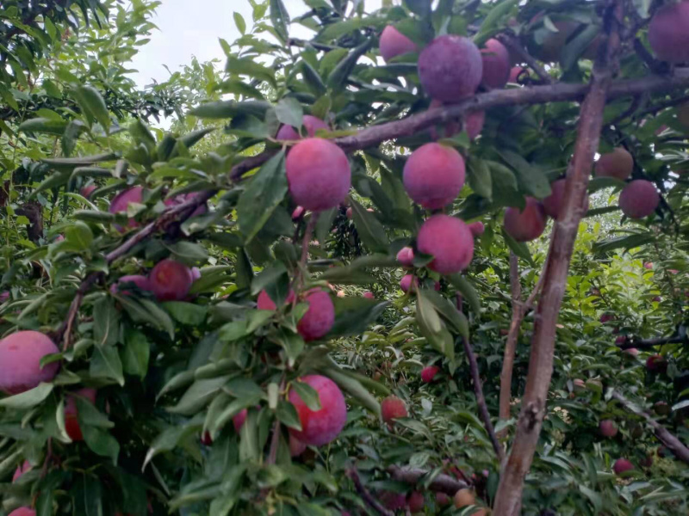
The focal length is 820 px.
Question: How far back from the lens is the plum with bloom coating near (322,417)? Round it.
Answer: It's roughly 56 cm from the lens.

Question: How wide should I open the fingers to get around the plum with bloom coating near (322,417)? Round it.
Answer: Around 5 cm, I'd say.

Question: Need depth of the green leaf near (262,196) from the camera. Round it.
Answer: Roughly 57 cm.

